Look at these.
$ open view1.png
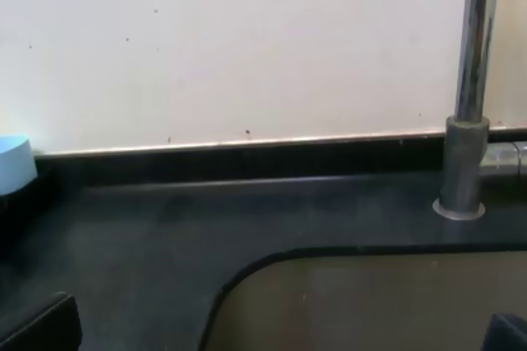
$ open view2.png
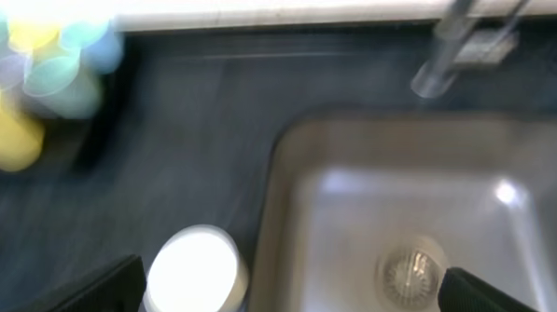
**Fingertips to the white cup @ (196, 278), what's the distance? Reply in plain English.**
Estimated at 0.195 m.

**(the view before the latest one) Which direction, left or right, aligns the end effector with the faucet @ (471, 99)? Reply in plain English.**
Pretty sure it's right.

